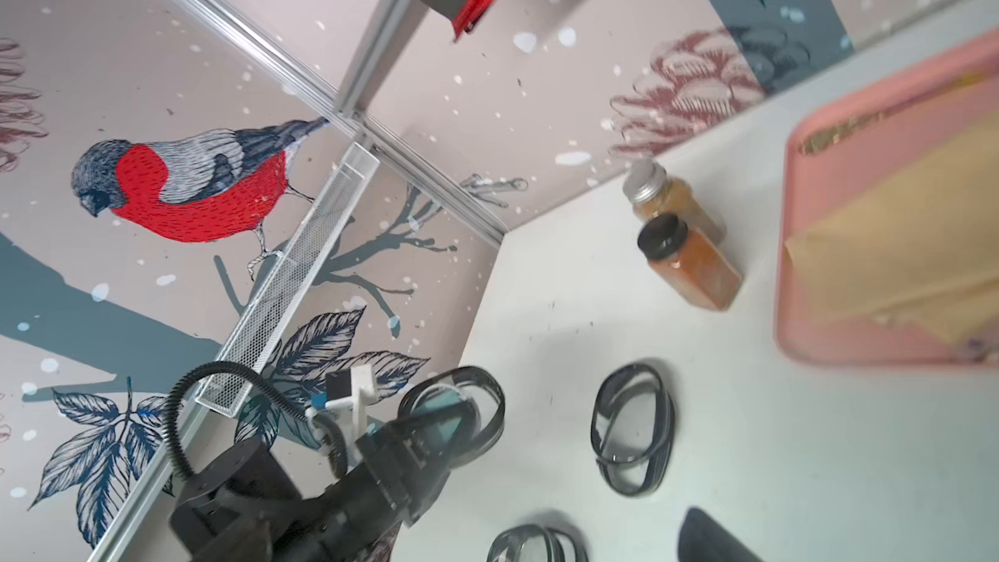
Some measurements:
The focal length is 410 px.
Question: Shift the hand to face the yellow napkin at pixel <957, 226>: how much over and up or down?
Answer: Right 33.4 cm, then up 0.2 cm.

Question: the depth at the yellow napkin at pixel <957, 226>?
Answer: 28.3 cm.

